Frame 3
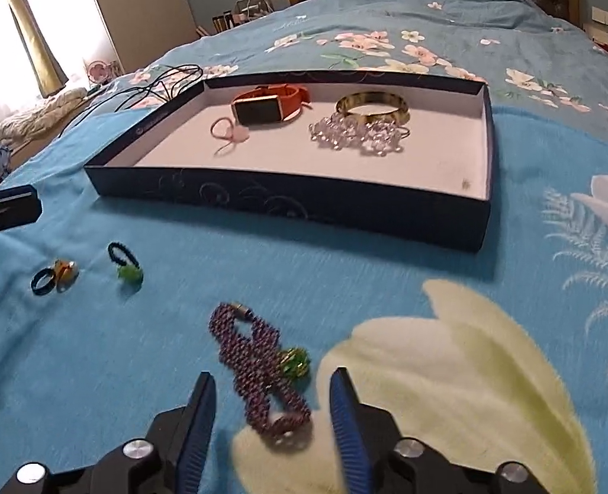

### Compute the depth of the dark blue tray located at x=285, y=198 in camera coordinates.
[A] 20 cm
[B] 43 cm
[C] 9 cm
A

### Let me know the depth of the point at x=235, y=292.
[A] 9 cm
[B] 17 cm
B

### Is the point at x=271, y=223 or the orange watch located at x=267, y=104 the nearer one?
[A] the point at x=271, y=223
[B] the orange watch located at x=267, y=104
A

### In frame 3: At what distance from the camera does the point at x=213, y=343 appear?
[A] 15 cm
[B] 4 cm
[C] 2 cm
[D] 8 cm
A

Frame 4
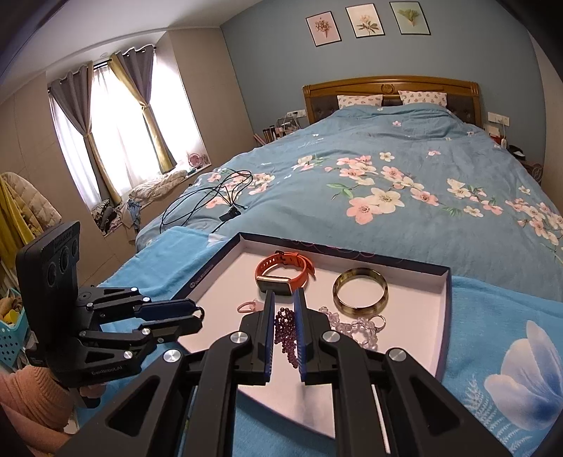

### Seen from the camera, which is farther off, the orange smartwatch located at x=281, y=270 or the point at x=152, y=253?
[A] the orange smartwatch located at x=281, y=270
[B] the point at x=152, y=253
B

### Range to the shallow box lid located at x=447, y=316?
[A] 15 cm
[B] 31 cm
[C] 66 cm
A

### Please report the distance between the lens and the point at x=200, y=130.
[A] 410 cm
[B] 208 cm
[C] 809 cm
B

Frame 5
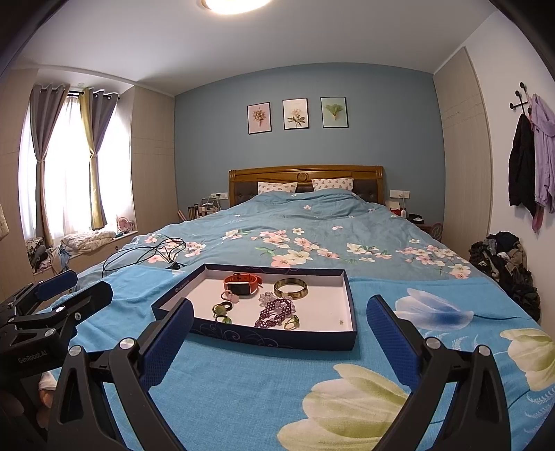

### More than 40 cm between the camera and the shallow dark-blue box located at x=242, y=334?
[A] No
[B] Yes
A

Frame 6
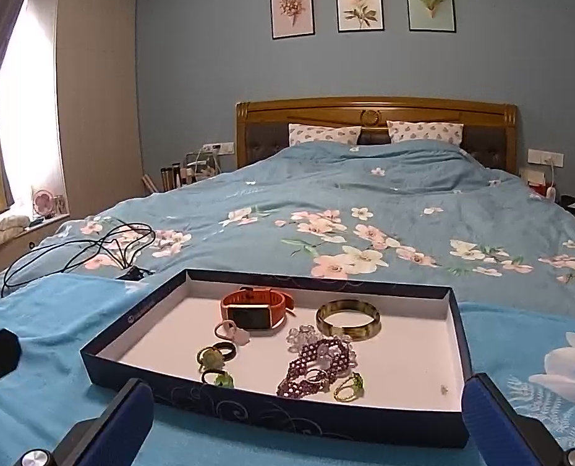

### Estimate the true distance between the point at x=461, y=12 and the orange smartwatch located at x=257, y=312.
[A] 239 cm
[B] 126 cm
A

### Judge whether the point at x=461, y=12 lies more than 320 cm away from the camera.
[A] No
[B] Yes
A

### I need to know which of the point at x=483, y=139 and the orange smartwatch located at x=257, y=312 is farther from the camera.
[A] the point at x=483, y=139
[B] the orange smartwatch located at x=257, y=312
A

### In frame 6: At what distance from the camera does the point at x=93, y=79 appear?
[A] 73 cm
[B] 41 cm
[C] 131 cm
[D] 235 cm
D

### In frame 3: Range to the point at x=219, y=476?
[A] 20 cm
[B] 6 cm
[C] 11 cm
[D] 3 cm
C

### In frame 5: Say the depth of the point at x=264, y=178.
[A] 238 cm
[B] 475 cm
A

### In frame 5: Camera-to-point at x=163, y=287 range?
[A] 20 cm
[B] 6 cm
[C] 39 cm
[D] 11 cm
C

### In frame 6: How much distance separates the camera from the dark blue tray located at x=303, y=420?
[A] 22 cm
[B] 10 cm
A

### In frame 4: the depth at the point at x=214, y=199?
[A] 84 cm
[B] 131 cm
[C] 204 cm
A

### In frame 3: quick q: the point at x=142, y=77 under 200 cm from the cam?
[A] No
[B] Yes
B

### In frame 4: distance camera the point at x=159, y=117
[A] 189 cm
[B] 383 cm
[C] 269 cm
A

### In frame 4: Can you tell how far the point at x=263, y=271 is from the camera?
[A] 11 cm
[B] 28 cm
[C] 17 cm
B

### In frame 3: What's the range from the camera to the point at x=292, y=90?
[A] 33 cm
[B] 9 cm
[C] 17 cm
A

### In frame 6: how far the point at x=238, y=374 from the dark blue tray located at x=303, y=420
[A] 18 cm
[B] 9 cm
B

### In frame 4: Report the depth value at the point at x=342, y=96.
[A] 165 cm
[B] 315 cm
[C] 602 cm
A

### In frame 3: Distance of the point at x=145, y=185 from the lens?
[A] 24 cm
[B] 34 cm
A

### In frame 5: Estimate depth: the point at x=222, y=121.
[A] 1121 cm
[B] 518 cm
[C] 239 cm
C

